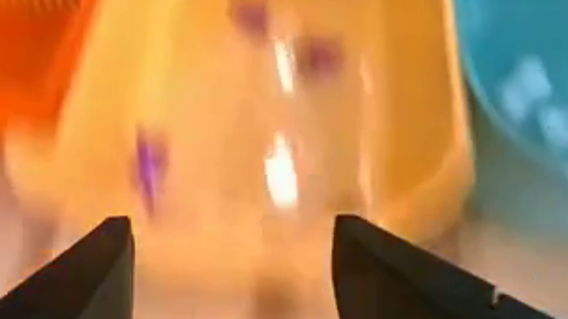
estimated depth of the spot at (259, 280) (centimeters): 23.4
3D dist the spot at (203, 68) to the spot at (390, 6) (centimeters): 9.4
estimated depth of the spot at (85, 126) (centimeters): 23.7
